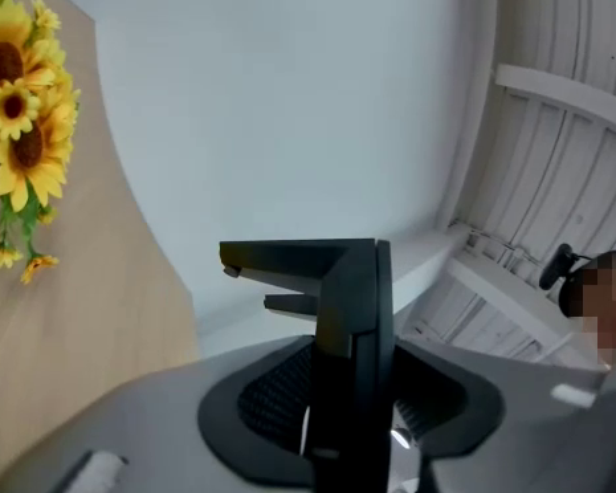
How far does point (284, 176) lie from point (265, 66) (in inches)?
15.34

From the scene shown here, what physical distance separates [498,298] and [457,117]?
1415 millimetres

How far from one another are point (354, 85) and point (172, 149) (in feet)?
2.22

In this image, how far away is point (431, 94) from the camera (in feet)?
2.48

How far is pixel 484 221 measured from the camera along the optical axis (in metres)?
1.32

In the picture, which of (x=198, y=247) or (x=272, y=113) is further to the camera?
(x=198, y=247)

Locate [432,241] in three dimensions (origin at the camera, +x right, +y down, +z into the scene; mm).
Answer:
(999, -33, 1414)

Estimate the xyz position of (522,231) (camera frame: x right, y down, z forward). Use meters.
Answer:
(1.662, -0.109, 1.025)

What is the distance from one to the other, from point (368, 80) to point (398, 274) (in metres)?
1.10

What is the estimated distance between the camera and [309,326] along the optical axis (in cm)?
100.4

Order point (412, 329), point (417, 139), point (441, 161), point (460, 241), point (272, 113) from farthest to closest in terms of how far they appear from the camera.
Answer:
1. point (412, 329)
2. point (460, 241)
3. point (441, 161)
4. point (417, 139)
5. point (272, 113)

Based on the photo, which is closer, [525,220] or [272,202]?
[272,202]

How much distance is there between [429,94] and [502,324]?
2186mm

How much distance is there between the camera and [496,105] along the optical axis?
31.82 inches

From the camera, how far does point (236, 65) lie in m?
0.47

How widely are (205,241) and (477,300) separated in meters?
2.39

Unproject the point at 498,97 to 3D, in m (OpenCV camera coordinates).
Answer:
(1.254, -1.037, 0.772)

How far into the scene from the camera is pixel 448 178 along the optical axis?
4.009ft

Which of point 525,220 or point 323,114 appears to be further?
point 525,220

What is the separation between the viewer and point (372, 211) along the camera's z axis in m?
1.09

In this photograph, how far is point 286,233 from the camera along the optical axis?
36.39 inches

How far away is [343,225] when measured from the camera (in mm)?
1059

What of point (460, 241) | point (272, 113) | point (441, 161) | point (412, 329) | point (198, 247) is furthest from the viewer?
point (412, 329)
